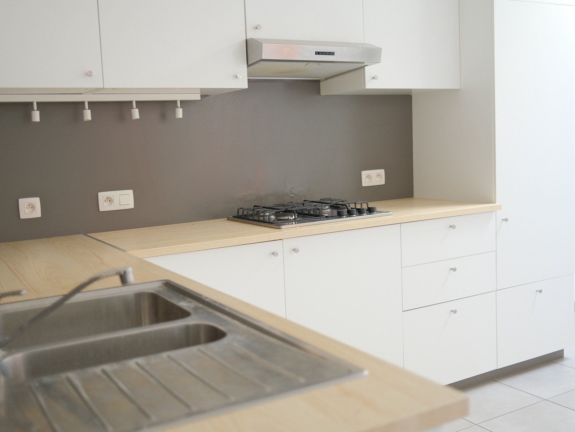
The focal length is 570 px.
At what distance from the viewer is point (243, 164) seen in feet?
9.51

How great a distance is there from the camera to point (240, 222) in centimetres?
266

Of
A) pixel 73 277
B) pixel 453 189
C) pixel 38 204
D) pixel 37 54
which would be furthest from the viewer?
pixel 453 189

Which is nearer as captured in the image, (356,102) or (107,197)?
(107,197)

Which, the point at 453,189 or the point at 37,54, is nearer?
the point at 37,54

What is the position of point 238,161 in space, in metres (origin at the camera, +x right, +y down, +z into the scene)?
(-0.25, -0.27, 2.88)

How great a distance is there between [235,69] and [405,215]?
3.27ft

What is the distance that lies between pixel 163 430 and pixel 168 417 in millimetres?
34

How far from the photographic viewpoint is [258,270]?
2283 mm

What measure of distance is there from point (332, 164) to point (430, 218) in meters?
0.71

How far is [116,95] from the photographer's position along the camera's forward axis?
7.95 feet

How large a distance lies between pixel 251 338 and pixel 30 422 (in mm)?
368

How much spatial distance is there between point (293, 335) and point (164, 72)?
1.62 metres

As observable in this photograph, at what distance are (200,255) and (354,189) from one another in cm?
134

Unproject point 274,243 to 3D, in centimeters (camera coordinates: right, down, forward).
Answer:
(-5, 11, 230)

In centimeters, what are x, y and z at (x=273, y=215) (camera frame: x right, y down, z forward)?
(-6, 0, 250)

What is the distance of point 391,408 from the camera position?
68 centimetres

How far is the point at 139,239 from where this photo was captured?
2.29 m

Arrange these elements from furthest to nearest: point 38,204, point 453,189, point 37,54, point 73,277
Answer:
1. point 453,189
2. point 38,204
3. point 37,54
4. point 73,277

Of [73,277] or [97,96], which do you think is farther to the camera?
[97,96]

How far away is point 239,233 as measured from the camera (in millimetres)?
2316

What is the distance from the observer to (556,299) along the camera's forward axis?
3150 mm

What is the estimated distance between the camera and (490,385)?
2.91 metres
